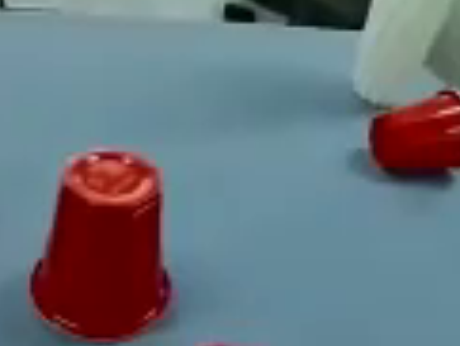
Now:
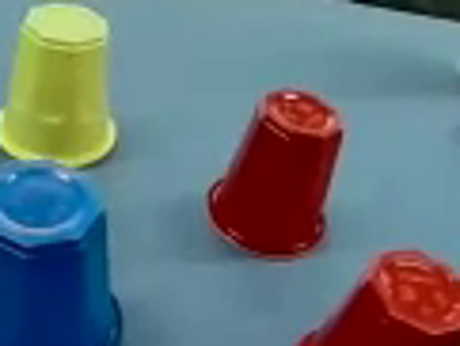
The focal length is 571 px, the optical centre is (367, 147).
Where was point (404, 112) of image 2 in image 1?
[284, 142]
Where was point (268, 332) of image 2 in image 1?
out of view
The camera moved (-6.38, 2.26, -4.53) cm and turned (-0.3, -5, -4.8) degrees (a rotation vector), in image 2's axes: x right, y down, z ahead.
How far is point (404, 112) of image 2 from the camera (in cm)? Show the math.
Same point in image 1: (284, 142)
Lens distortion: small
Without the rotation = (284, 142) rotated by (0.3, 5, 4.8) degrees = (335, 134)
Disparity in x = 335 - 404 = -69 px
Pixels from centre = 335 - 367 = -32 px
Depth = (focal length · move right - pixels from centre · move ahead) / disparity = (571 · (-6.38) - (-32) · (-4.53)) / (-69) = (-3642.98 - 144.96) / (-69) = -3787.94 / (-69) = 54.9 cm
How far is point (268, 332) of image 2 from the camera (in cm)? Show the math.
Same point in image 1: out of view, so can't triangulate
Depth ≈ 28.3 cm
